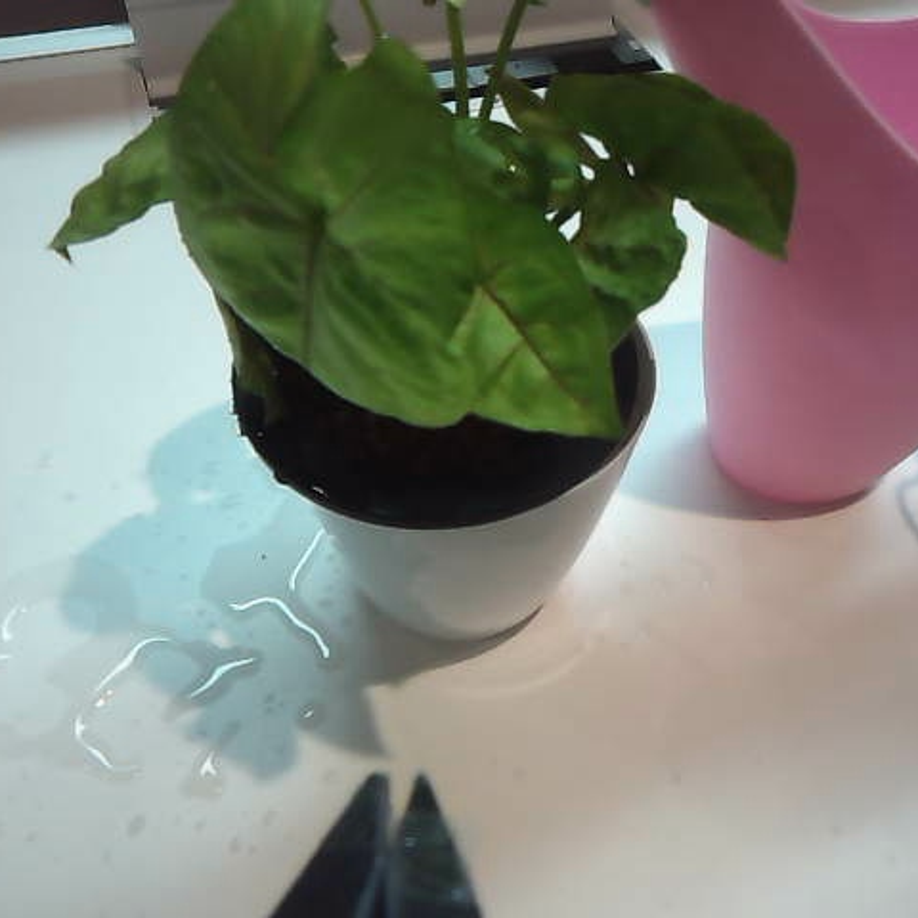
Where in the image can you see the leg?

I don't see a leg.

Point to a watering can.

(x=869, y=287)

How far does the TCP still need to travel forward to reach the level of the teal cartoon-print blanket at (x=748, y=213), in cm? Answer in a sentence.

I don't see a teal cartoon-print blanket.

